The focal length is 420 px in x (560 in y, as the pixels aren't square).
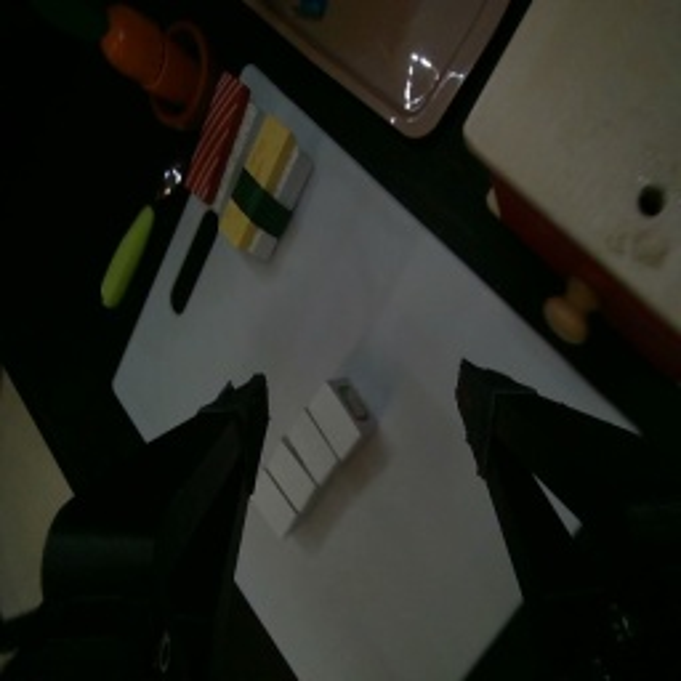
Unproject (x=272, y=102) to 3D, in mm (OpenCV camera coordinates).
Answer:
(-56, -151, 350)

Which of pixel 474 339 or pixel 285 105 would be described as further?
pixel 285 105

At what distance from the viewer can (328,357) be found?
1.054 ft

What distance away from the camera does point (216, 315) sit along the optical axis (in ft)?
1.225

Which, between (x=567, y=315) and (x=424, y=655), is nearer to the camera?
(x=567, y=315)

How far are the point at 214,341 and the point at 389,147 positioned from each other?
0.196 meters

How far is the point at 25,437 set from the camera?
1.679ft

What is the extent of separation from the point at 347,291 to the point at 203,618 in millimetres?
232

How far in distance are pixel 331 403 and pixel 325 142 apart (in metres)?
0.154

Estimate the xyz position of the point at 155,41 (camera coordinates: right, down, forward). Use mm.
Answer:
(-146, -179, 328)

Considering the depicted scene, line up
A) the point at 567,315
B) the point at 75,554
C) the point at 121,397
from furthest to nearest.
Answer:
1. the point at 121,397
2. the point at 567,315
3. the point at 75,554

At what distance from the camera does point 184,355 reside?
390 mm

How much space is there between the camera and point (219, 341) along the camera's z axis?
37.2cm

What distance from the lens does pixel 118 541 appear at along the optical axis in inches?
2.79

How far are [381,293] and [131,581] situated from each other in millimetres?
248

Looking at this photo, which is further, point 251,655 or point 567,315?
point 251,655

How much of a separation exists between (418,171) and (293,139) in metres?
0.094

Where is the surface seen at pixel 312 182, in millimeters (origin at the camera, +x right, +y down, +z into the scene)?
(-22, -95, 331)

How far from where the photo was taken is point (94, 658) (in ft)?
0.214

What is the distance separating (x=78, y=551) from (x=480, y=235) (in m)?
0.256

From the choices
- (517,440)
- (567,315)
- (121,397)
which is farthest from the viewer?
(121,397)

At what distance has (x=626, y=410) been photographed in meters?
0.233

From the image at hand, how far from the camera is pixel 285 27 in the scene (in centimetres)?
34.0
